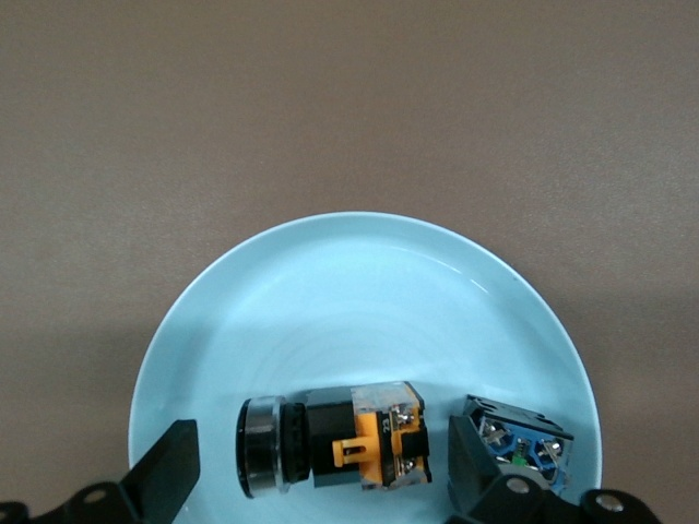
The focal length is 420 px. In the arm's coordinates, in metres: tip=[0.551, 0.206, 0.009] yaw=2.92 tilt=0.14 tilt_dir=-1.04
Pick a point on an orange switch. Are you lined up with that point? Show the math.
Orange switch: at (339, 439)
Going straight down, the gripper lands at: (326, 426)
Error right in the image ≈ 0.008 m
Error up in the image ≈ 0.003 m
Image right, in the arm's axes = (cos(yaw), sin(yaw)) = (cos(2.92), sin(2.92)) = (-0.976, 0.220)
Image up, in the arm's axes = (-sin(yaw), cos(yaw)) = (-0.220, -0.976)
Move = error right * image right + error up * image up = 0.008 * (-0.976, 0.220) + 0.003 * (-0.220, -0.976) = (-0.008, -0.001) m
New position = tip + move = (0.551, 0.206) + (-0.008, -0.001) = (0.543, 0.205) m
Distance to move = sqrt((-0.008)^2 + (-0.001)^2) = 0.008 m
Lined up (within 0.02 m)? 0.008 < 0.02, so yes
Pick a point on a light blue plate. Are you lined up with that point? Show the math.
Light blue plate: at (360, 284)
Going straight down, the gripper lands at: (326, 426)
Error right in the image ≈ 0.013 m
Error up in the image ≈ 0.055 m
Image right, in the arm's axes = (cos(yaw), sin(yaw)) = (cos(2.92), sin(2.92)) = (-0.976, 0.220)
Image up, in the arm's axes = (-sin(yaw), cos(yaw)) = (-0.220, -0.976)
Move = error right * image right + error up * image up = 0.013 * (-0.976, 0.220) + 0.055 * (-0.220, -0.976) = (-0.025, -0.051) m
New position = tip + move = (0.551, 0.206) + (-0.025, -0.051) = (0.526, 0.155) m
Distance to move = sqrt((-0.025)^2 + (-0.051)^2) = 0.057 m
Lined up (within 0.02 m)? 0.057 >= 0.02, so no
